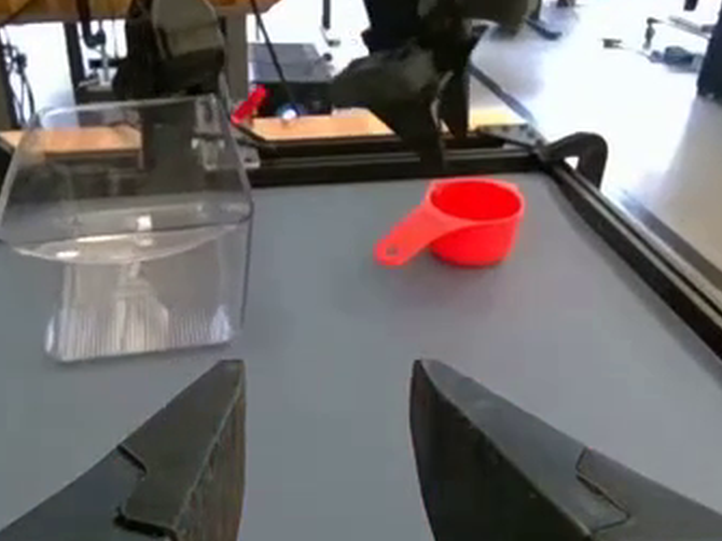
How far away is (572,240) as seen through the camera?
2.058ft

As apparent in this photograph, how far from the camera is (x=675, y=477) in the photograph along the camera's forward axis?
0.399m

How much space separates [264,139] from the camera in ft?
2.360

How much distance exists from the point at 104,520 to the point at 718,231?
2783 millimetres

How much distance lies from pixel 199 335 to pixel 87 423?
0.098m

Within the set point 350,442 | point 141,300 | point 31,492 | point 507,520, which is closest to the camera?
point 507,520

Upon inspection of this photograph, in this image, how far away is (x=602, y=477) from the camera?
7.3cm

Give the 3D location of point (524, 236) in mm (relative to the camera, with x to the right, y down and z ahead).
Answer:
(140, -30, 632)

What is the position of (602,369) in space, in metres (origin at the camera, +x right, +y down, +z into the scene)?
(0.155, 0.065, 0.476)

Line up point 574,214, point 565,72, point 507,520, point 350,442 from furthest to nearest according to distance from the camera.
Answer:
point 565,72
point 574,214
point 350,442
point 507,520

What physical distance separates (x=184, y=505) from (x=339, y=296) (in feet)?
1.560

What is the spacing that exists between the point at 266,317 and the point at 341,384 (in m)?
0.090

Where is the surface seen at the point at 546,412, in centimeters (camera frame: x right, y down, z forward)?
(11.0, 8.6, 43.7)

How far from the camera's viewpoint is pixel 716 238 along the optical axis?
98.54 inches

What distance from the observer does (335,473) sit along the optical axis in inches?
15.13

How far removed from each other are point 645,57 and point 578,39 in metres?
0.434

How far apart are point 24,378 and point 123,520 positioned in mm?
427

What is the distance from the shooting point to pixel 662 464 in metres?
0.407

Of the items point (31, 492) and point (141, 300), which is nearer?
point (31, 492)

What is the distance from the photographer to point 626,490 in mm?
70

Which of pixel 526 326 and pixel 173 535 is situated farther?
pixel 526 326

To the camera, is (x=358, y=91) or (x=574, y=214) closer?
(x=358, y=91)

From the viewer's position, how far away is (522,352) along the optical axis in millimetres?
487
